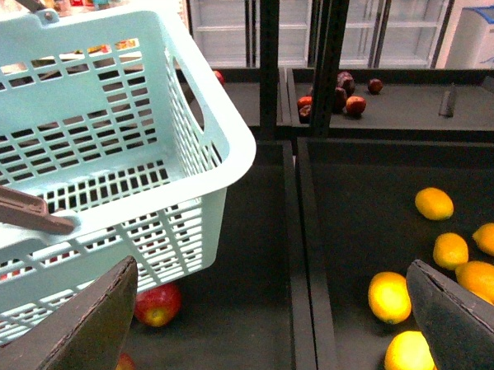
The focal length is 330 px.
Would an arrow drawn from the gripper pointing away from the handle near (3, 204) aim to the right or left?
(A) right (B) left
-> A
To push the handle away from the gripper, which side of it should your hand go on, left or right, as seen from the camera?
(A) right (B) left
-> A
